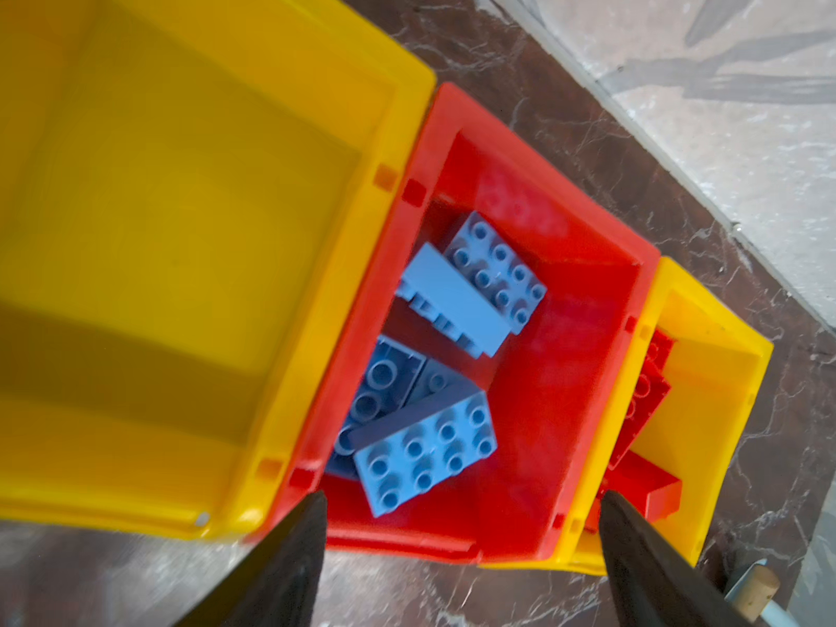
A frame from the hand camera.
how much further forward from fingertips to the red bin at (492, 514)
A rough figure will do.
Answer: 0.06 m
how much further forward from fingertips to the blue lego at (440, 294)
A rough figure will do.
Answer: 0.09 m
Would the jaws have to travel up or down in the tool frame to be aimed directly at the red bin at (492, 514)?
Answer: down
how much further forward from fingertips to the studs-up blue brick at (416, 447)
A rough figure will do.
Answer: 0.06 m
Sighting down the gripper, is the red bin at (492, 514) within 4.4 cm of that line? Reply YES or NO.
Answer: NO
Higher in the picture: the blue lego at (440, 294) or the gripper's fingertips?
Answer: the blue lego at (440, 294)
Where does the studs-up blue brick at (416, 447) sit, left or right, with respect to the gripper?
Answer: left
